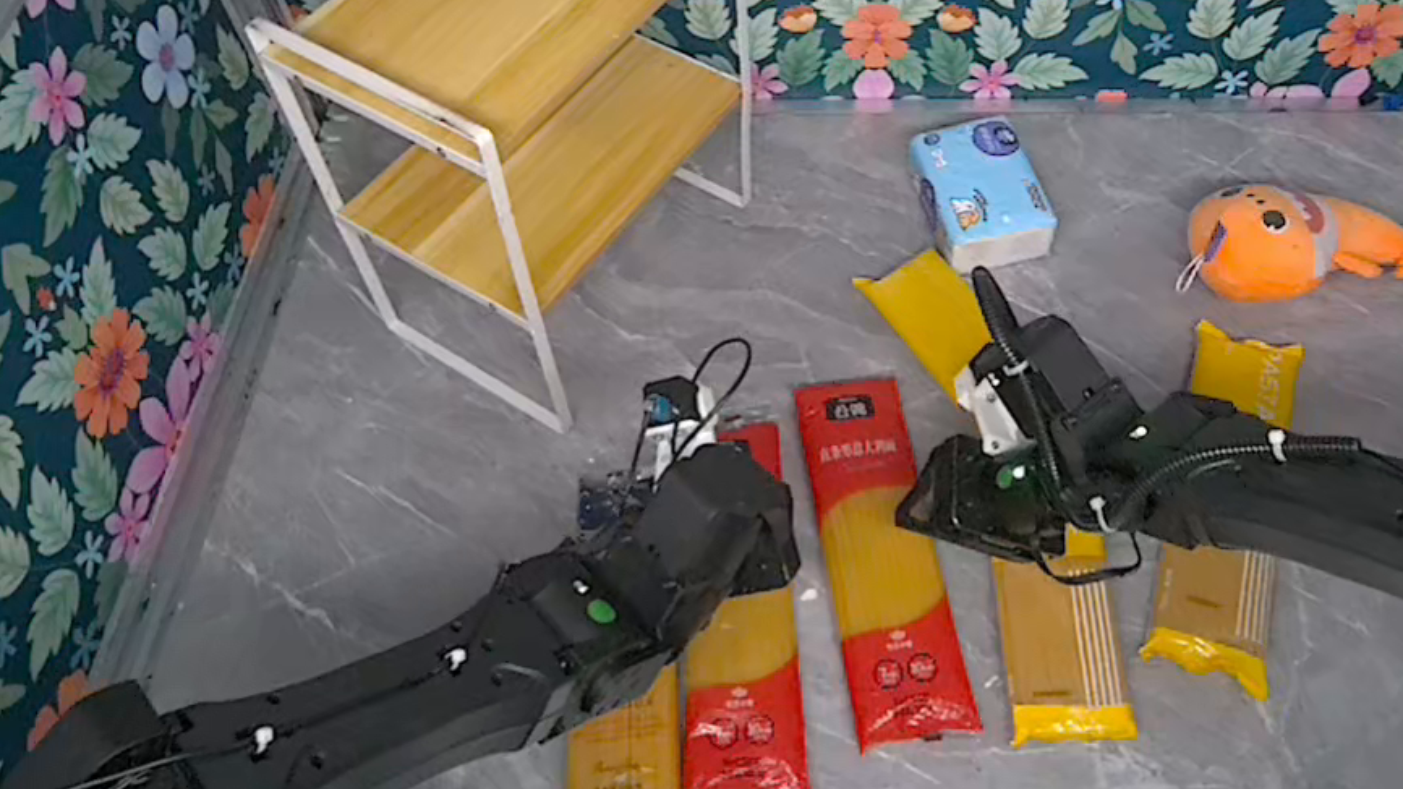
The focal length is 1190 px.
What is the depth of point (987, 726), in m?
0.85
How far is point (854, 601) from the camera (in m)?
0.89
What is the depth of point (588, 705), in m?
0.61
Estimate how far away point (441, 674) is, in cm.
54.0
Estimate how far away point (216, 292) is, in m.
1.12
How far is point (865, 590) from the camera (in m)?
0.89
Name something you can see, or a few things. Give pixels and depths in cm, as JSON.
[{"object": "white frame wooden shelf rack", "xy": [553, 47], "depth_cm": 81.5}, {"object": "orange plush fish toy", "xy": [1256, 240], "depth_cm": 101.8}]
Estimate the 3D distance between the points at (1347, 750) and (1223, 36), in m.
0.67
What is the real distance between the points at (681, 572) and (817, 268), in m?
0.49
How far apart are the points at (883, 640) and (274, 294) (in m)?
0.65
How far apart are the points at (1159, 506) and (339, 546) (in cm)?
64.4
